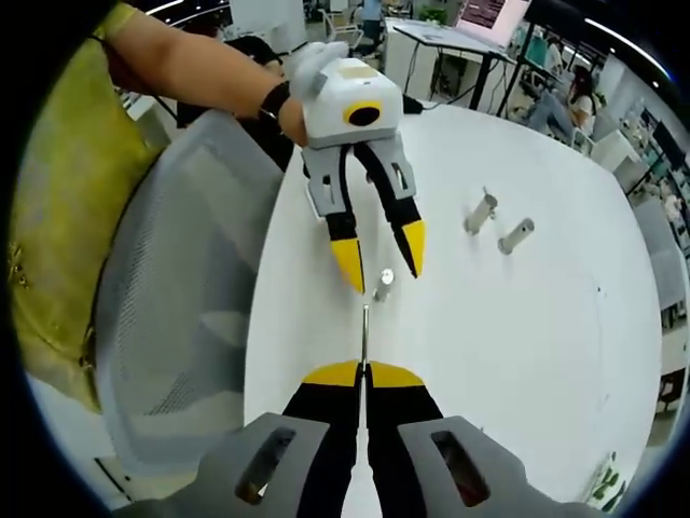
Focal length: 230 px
Question: How far would I have to move to get from the spot at pixel <234, 369> to the spot at pixel <321, 259> in a straight line, in centimeters? Roughly is fine. Answer in JSON.
Answer: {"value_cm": 19}

Question: Compute the depth of the spot at pixel <234, 369> in camera coordinates. Give it in centimeters. Roughly is fine. Answer in JSON.
Answer: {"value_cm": 24}

Question: Judging from the image, how far is the spot at pixel <214, 284> from the spot at pixel <408, 254>, in centimeters? Roughly is fine. Answer in JSON.
Answer: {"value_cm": 23}

Question: What is the distance between the spot at pixel <487, 138> and the spot at pixel <491, 167>, measured point to point, in centimeters? Roughly is fine. Answer in JSON.
Answer: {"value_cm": 11}

Question: how far away is the spot at pixel <487, 138> from the camera in this shot
Give it in centimeters. Roughly is fine. Answer in JSON.
Answer: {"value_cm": 39}

Question: From where this photo was taken, how far away is the spot at pixel <214, 284>, in centimeters? Roughly is fine. Answer in JSON.
Answer: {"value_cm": 24}

Question: What's the depth of the spot at pixel <321, 259> in this frame, in centimeters? Roughly is fine. Answer in JSON.
Answer: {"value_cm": 27}

